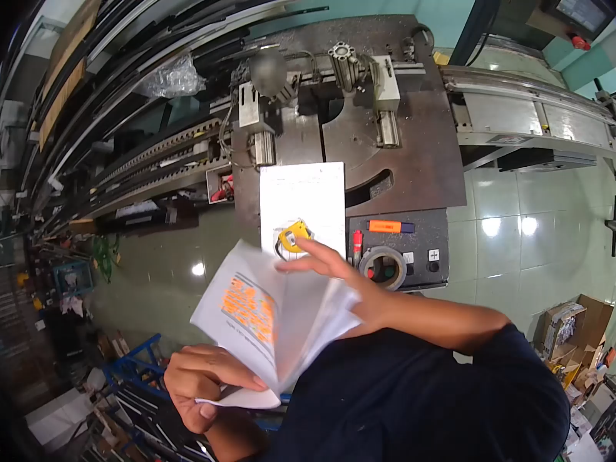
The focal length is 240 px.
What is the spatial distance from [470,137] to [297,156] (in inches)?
18.85

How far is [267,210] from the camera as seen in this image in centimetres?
57.8

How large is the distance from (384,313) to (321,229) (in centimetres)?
30.4

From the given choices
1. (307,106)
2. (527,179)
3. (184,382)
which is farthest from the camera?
(527,179)

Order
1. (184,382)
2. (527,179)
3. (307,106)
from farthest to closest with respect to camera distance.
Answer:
(527,179) > (307,106) > (184,382)

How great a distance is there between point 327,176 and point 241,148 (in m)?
0.248

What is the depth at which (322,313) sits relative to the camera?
0.193 meters

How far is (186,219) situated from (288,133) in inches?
60.13

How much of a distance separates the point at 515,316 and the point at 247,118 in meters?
2.074

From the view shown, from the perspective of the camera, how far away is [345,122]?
53.2cm

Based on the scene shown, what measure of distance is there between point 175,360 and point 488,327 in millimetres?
432

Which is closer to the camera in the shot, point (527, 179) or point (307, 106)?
point (307, 106)

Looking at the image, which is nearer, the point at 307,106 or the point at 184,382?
the point at 184,382

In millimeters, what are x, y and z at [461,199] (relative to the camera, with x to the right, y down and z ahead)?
(374, -78, 489)

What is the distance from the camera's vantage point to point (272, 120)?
0.570 meters

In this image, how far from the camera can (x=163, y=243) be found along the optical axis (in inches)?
74.75

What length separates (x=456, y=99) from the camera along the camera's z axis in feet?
1.743

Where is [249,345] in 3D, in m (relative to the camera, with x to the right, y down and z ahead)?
(-0.044, 0.084, 0.158)

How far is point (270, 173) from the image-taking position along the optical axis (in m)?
0.570

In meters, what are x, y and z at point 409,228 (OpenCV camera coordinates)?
(0.245, -0.007, 0.537)

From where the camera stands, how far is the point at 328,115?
2.155 feet

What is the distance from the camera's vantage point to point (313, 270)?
30.3 cm
